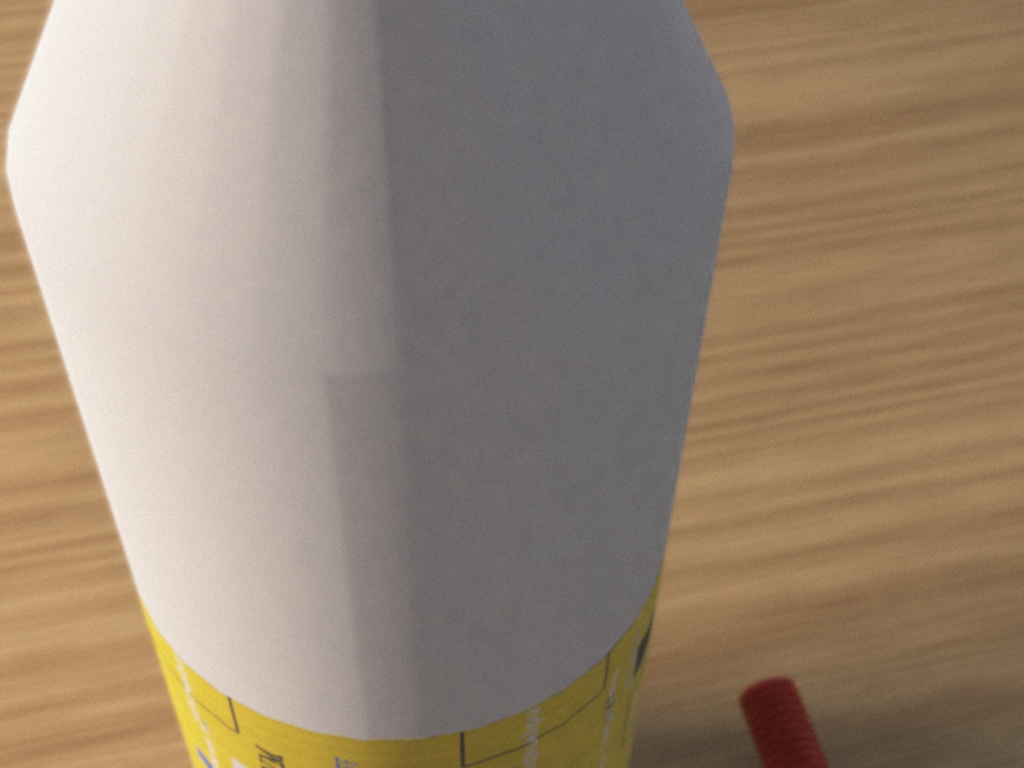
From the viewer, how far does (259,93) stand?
13.3 cm

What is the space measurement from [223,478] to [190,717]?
0.082 metres

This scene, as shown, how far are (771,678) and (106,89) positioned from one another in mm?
259

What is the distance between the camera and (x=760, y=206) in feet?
1.693

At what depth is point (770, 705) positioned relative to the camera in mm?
350

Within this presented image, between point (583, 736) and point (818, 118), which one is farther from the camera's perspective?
point (818, 118)

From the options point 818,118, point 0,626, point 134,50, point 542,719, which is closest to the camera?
point 134,50

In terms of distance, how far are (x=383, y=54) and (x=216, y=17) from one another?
1.6 cm

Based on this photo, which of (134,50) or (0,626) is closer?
(134,50)

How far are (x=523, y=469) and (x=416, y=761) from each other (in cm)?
6.6

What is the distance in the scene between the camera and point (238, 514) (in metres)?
0.164

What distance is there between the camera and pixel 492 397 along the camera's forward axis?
148 mm

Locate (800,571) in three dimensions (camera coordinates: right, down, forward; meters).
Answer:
(0.084, 0.055, 0.407)

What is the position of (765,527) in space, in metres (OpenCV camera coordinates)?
(0.076, 0.043, 0.418)

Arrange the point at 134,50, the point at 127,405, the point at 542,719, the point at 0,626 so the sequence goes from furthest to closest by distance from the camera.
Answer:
the point at 0,626 > the point at 542,719 > the point at 127,405 > the point at 134,50

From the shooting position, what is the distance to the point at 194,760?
0.250m

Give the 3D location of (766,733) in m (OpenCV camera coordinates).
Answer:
(0.063, 0.087, 0.346)

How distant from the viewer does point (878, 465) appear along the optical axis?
43.5 cm

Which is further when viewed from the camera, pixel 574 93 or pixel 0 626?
pixel 0 626

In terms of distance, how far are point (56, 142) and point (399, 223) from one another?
0.041m

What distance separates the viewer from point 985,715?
0.377 m

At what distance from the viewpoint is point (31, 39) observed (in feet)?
1.896

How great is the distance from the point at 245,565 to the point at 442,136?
6.5 centimetres
